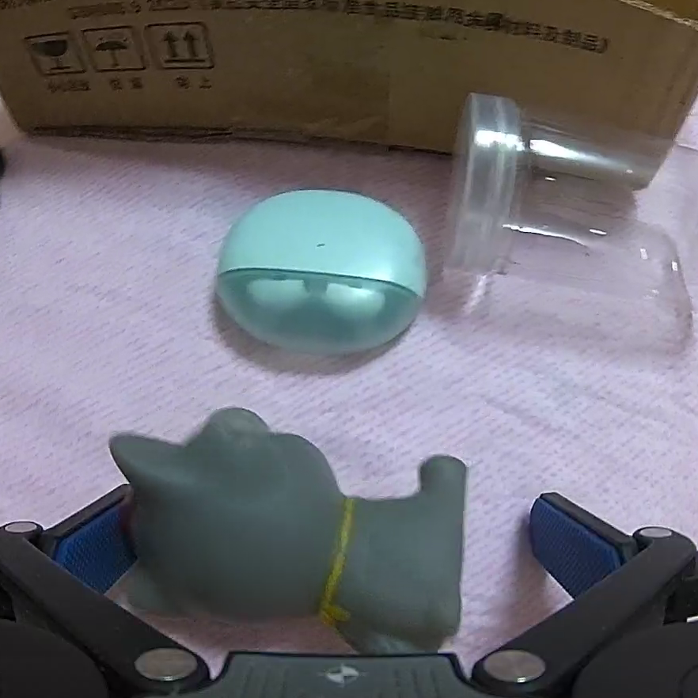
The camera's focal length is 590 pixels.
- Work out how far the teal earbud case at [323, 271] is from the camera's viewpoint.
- Approximately 0.157 m.
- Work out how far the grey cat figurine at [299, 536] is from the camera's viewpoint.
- Approximately 0.107 m.
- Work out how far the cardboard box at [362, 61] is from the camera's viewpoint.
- Approximately 0.162 m.
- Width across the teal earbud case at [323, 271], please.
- roughly 0.059 m
